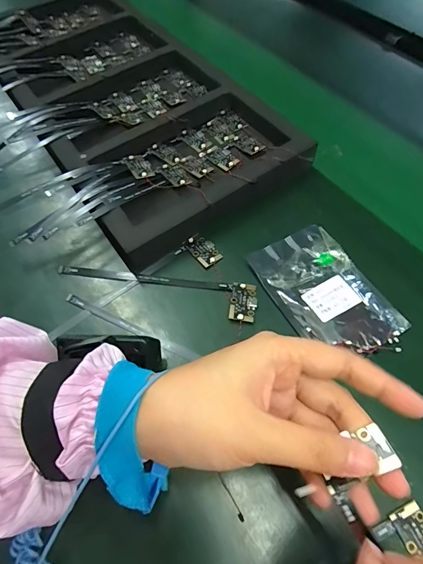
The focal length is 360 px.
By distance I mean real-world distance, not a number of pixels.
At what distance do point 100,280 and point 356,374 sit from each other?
223mm

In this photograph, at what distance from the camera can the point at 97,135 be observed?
387 millimetres

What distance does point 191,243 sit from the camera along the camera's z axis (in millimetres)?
341

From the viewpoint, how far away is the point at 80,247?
14.18 inches

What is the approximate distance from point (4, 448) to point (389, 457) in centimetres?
19.2

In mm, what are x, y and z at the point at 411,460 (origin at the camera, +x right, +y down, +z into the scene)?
(132, 118, 246)

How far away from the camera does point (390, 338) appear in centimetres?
28.4

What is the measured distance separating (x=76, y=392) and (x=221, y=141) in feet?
1.02

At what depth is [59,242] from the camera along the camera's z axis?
35.0 cm

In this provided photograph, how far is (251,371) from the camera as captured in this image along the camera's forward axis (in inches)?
7.23

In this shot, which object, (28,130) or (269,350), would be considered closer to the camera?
(269,350)

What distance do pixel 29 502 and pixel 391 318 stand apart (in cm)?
27.4

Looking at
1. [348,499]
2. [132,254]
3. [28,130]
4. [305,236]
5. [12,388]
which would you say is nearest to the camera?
[348,499]

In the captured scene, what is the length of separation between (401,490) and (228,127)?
0.37m

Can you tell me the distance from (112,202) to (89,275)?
0.230 feet

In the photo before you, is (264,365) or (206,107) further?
(206,107)

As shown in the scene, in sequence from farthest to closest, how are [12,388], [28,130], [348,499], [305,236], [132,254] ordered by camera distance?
[28,130] > [305,236] > [132,254] > [12,388] > [348,499]

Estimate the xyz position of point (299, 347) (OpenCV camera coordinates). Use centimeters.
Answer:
(4.6, 3.4, 19.1)

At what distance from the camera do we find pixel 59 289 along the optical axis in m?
0.32

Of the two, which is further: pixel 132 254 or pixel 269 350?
pixel 132 254

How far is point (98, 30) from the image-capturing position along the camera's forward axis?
500 millimetres

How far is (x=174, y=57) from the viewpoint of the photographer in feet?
1.52

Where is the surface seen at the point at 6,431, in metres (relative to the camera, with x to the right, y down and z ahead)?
(-0.107, 0.077, 0.189)
